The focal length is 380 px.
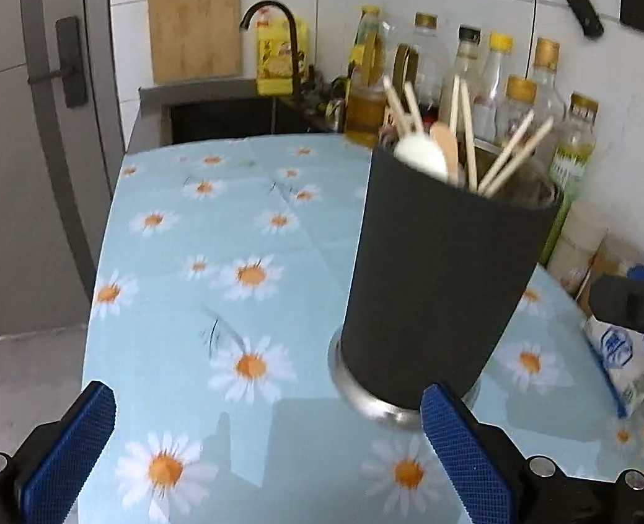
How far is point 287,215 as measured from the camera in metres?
0.443

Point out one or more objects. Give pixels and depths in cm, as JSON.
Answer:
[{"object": "white spoon", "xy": [421, 156], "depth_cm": 16.4}, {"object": "black utensil holder", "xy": [442, 286], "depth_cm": 17.5}, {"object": "black tap", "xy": [294, 48], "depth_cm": 88.5}, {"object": "daisy-print tablecloth", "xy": [207, 311], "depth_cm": 30.4}, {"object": "cutting board", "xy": [194, 25], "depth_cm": 86.3}]

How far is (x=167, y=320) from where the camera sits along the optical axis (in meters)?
0.290

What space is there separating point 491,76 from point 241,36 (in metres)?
0.786

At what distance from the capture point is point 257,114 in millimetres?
1015

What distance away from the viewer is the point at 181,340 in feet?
0.901

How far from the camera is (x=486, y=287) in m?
0.172

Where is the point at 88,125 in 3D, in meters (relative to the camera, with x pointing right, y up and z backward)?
(-0.677, 0.420, -0.931)

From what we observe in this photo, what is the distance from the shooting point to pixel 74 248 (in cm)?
113.4

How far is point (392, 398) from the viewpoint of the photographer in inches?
9.00

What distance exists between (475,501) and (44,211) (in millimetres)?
1352

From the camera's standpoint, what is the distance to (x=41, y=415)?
38.89 inches

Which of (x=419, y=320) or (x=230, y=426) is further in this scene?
(x=230, y=426)

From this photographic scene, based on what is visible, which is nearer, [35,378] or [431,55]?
[431,55]

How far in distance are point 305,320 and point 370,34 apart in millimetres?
517

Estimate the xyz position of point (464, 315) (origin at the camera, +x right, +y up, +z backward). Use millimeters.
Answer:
(72, -26, -183)

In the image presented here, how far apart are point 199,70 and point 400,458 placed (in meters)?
1.056

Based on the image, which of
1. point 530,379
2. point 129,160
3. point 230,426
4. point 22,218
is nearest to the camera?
point 230,426
